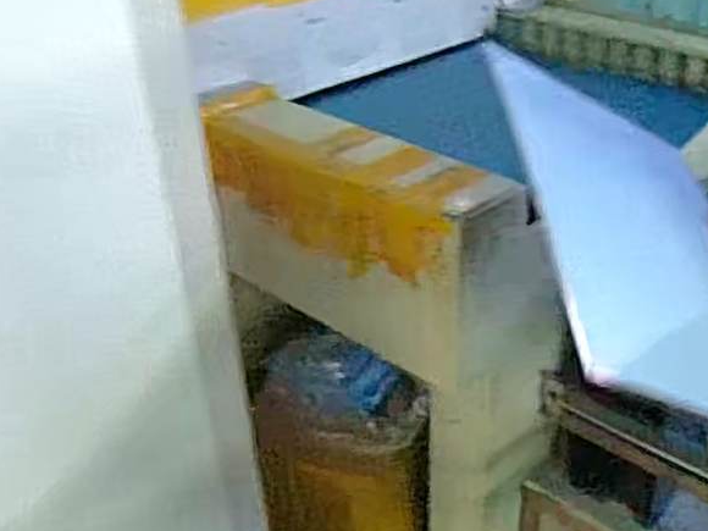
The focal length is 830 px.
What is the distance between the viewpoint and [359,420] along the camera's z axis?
137.7cm

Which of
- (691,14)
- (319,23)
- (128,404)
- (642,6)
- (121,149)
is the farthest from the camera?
(691,14)

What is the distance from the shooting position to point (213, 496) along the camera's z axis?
0.897 m

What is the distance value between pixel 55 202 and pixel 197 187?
0.122m

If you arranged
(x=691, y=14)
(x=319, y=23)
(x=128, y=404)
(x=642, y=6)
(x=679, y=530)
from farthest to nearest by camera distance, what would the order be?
(x=691, y=14), (x=642, y=6), (x=319, y=23), (x=679, y=530), (x=128, y=404)

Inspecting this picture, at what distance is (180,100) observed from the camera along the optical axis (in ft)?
2.341

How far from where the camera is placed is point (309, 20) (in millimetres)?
1438

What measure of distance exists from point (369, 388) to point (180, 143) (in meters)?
0.732

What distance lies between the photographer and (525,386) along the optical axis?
1.308m

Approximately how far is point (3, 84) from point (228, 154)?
670 mm

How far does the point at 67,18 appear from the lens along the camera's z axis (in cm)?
62.1

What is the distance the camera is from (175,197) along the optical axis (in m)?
0.733

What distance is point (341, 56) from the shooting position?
4.960 ft

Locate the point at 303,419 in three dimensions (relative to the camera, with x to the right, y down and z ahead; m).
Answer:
(-0.085, 0.263, 1.414)

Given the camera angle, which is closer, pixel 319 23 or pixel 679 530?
pixel 679 530

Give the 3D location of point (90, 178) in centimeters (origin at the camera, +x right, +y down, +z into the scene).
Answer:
(-20.9, -6.9, 68.7)

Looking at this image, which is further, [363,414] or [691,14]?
[691,14]

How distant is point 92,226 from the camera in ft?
2.321

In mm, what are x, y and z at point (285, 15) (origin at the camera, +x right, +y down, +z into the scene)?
(-111, -412, 1397)

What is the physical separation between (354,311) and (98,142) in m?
0.713

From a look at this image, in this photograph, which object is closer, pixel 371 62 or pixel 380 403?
pixel 380 403

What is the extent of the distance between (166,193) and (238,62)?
2.282ft

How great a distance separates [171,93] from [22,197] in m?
0.143
